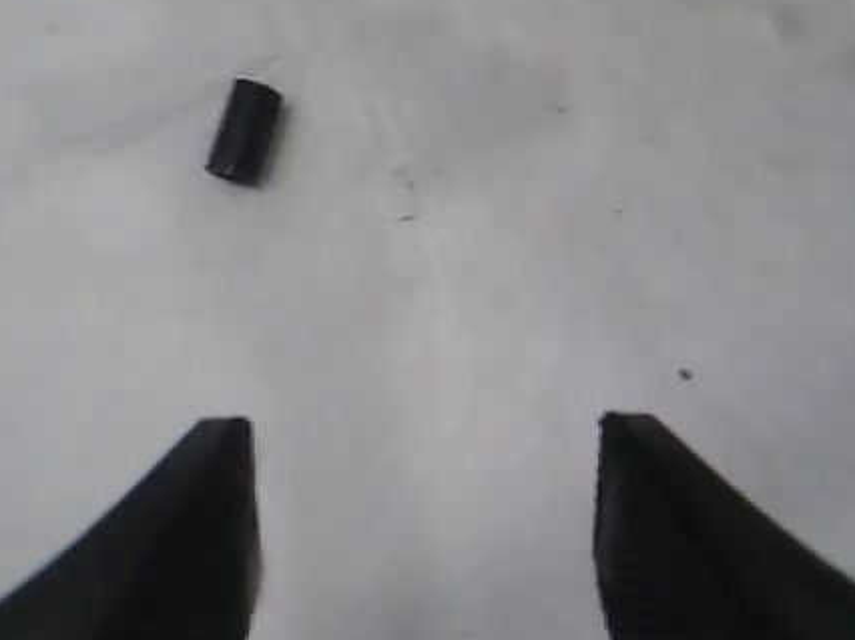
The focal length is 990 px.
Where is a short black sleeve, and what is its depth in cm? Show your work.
Position in the image: (247, 131)
Edges: (230, 180), (264, 84)
Size in the image = sqrt((264 - 230)^2 + (180 - 84)^2) = 102 px
Physical size ≈ 3.5 cm
Distance from the camera = focal length * physical size / size in the image = 990 * 3.5 / 102 = 34.0 cm
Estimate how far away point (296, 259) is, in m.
0.35
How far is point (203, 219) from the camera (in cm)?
34.9
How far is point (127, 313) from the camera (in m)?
0.34
